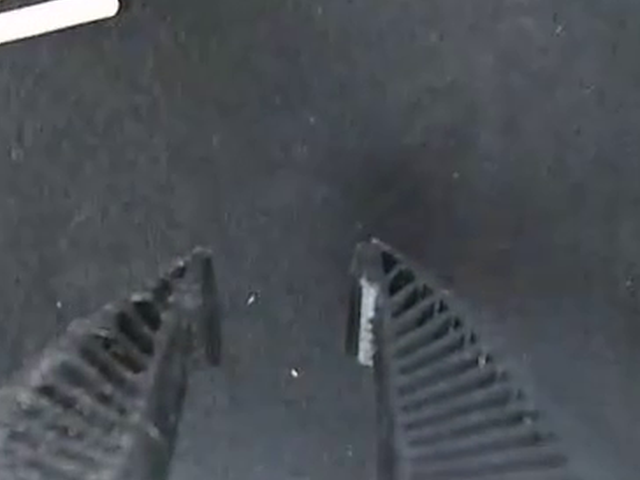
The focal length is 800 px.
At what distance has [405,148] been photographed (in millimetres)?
179

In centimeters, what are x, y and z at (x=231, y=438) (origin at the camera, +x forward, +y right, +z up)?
(18.0, -2.0, -4.4)

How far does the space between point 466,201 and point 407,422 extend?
0.304ft

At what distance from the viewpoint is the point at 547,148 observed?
183mm

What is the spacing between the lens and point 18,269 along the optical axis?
0.172 m

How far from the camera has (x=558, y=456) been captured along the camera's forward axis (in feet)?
0.305

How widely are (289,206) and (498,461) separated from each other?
0.095 metres

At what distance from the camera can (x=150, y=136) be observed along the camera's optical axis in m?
0.173

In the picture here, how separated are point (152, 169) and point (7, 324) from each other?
0.150 feet

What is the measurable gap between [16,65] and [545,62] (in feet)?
0.386

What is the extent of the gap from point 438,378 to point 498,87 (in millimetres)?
95

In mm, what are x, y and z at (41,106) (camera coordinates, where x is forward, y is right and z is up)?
(170, -61, 29)

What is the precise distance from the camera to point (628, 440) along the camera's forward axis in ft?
0.621

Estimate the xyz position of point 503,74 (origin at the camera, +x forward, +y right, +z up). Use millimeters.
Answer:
(180, 41, 37)

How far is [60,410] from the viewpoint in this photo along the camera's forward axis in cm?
9.6

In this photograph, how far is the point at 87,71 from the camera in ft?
0.558

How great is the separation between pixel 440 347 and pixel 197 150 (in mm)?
84

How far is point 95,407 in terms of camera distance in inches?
3.83
